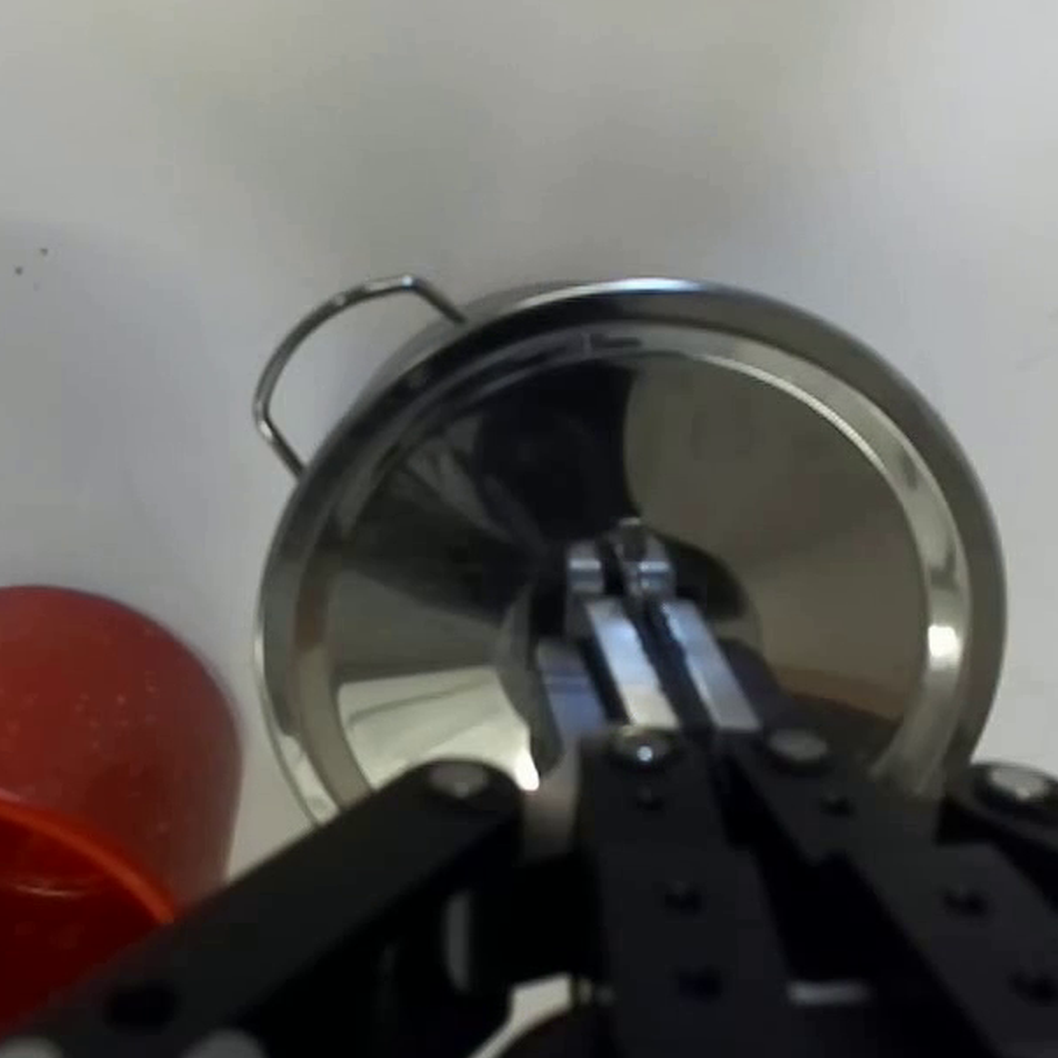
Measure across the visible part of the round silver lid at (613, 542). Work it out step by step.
Actual size ≈ 10.4 cm
Edge pixels: (268, 556), (992, 527)
Size in the image = √((992 − 268)² + (556 − 527)²) = 725 px
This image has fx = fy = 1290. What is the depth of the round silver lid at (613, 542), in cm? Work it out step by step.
Distance = focal length × actual size ÷ size in the image = 1290 × 10.4 ÷ 725 = 18.5 cm
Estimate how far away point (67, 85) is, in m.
0.22
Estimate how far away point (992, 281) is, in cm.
22.8
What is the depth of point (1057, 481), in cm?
24.3
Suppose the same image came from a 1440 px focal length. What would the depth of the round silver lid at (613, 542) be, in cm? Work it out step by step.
Distance = focal length × actual size ÷ size in the image = 1440 × 10.4 ÷ 725 = 20.7 cm
